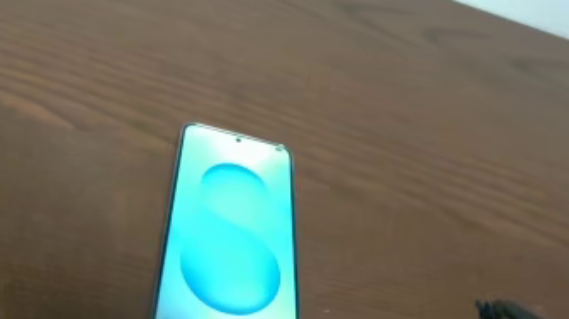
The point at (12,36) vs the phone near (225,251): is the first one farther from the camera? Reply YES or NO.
YES
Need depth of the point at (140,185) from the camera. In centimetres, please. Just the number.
29.2
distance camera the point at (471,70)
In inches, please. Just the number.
21.4
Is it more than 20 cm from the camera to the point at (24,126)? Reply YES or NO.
YES
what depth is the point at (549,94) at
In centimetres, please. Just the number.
57.0
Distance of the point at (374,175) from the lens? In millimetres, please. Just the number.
376
